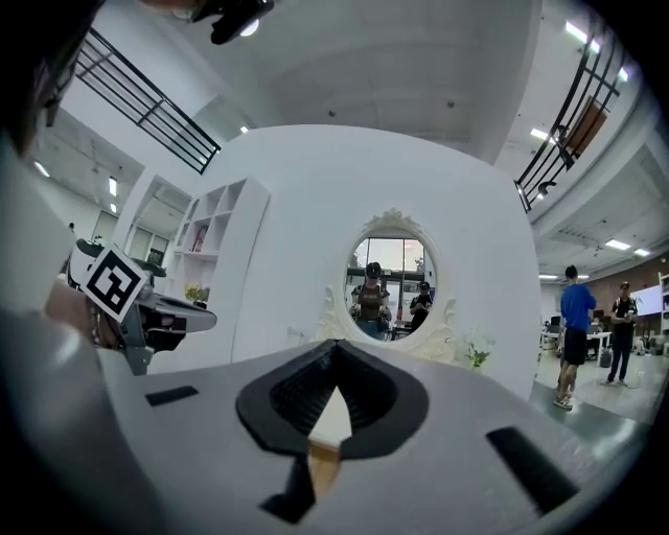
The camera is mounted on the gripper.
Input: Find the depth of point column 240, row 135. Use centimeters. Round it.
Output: In this image, the depth of point column 240, row 135 is roughly 220 centimeters.
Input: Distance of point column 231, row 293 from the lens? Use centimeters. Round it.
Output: The estimated depth of point column 231, row 293 from the camera is 97 centimeters.
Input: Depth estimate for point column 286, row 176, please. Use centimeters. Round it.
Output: The depth of point column 286, row 176 is 124 centimeters.
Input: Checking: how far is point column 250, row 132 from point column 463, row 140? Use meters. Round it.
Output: Point column 463, row 140 lies at a distance from point column 250, row 132 of about 5.48 meters.
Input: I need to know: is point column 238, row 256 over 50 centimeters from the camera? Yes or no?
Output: Yes
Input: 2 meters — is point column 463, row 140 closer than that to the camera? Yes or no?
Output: No
